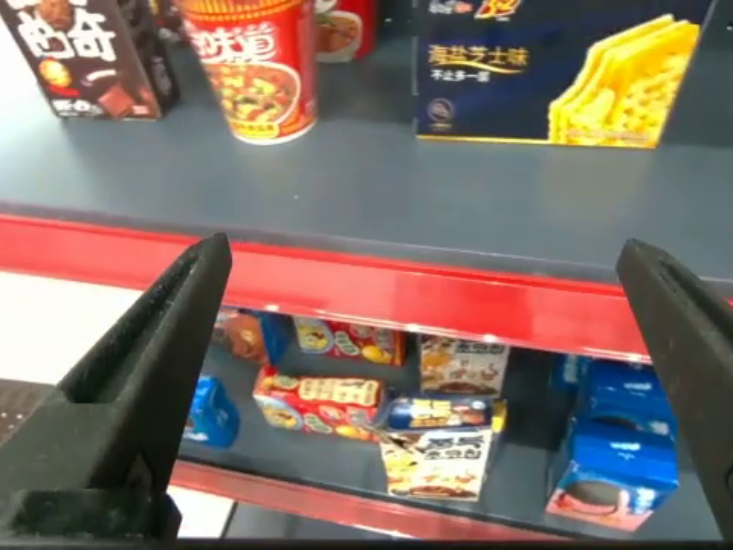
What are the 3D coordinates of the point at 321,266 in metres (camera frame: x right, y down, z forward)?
(-0.022, -0.005, 0.264)

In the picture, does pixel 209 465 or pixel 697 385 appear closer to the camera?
pixel 697 385

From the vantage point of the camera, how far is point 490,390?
598mm

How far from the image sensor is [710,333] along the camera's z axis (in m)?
0.09

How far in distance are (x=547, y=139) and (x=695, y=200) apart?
0.296 ft

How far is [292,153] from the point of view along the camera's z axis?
0.32 m

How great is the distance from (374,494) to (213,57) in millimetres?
450

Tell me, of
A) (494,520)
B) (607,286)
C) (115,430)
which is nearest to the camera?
(115,430)

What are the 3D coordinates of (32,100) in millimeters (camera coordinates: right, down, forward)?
(-249, -131, 387)

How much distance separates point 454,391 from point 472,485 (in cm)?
12.4

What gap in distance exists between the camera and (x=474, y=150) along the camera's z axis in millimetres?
313

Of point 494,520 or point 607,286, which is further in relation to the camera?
point 494,520

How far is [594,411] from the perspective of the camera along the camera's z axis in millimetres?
483

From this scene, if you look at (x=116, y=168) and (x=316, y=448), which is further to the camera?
(x=316, y=448)

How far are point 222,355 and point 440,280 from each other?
1.564 ft

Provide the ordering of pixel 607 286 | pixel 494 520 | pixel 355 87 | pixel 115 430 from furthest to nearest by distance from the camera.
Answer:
pixel 494 520, pixel 355 87, pixel 607 286, pixel 115 430

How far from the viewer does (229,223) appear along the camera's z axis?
281 mm

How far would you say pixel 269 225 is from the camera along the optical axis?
0.28m

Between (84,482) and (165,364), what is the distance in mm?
26

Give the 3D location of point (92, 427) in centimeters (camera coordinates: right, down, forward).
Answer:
(-3.9, 2.2, 7.3)

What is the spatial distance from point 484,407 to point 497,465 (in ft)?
0.48

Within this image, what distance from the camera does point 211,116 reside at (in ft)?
1.17

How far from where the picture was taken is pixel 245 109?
1.019ft
